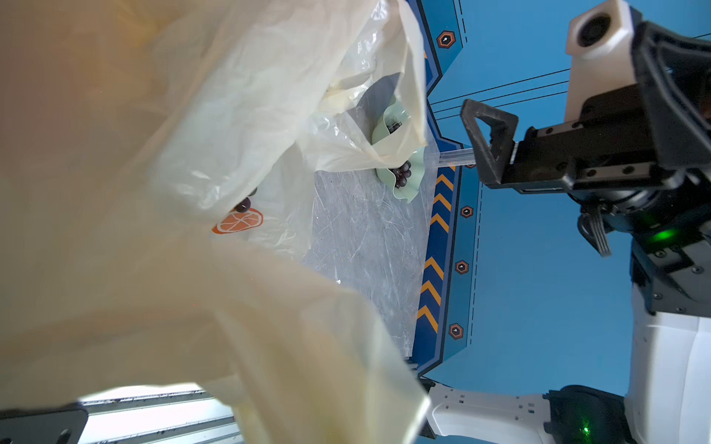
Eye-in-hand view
Am I right that the spot at (208, 408) is closer to the camera than the spot at (473, 335), or not?
Answer:
yes
Measure how much further back the spot at (544, 248) is relative to the spot at (497, 404). [meters]
Answer:
0.383
Measure how far the spot at (616, 88) and the spot at (208, 408) are from each other. [meters]
Answer:
0.477
Which sits closer to the camera, the spot at (632, 166) or the spot at (122, 392), in this frame?
Answer:
spot at (632, 166)
So how far away from us is the spot at (616, 88) in this picture? [meters]
Answer:
0.189
